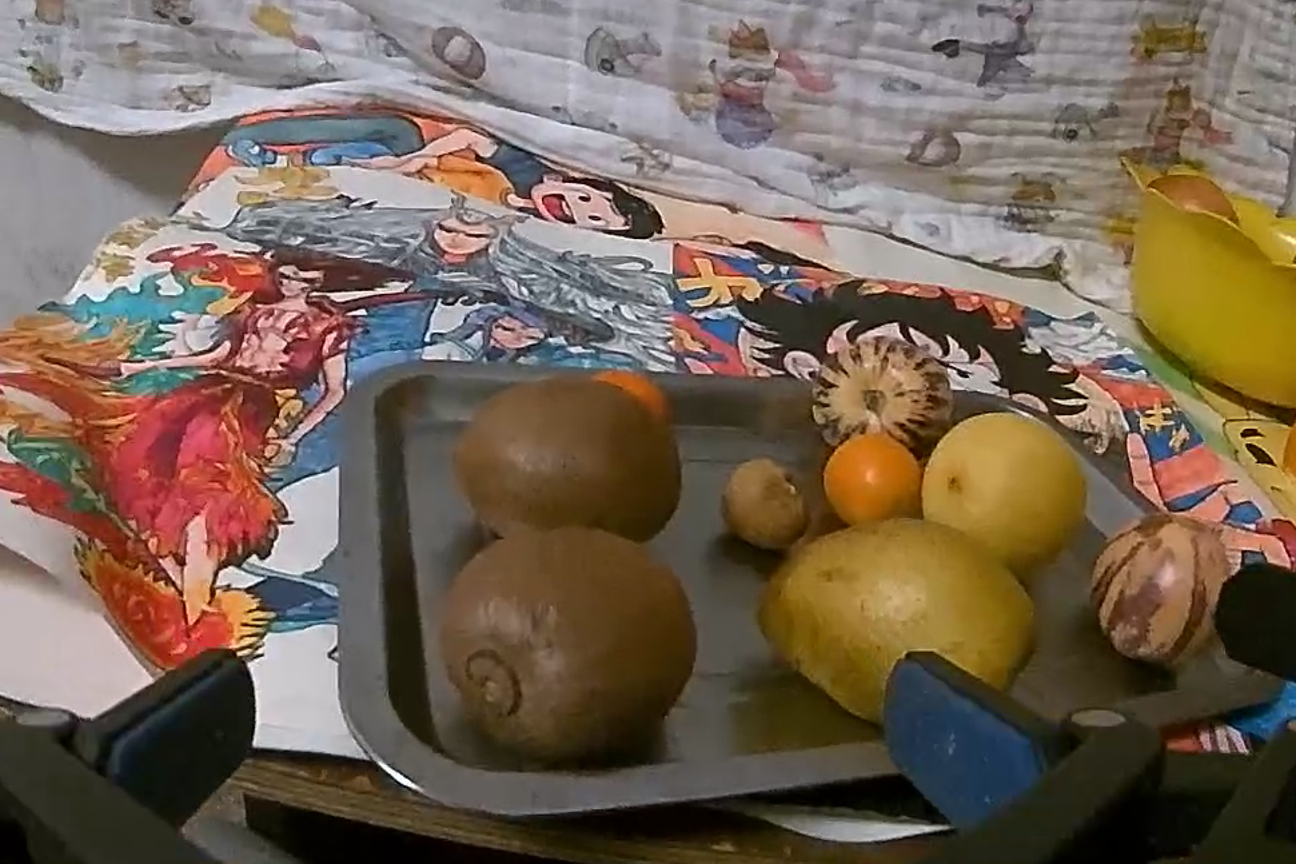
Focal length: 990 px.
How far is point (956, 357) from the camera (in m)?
0.473
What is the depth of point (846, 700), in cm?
23.6
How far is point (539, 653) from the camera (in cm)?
20.5
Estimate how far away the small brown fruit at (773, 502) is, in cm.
31.9
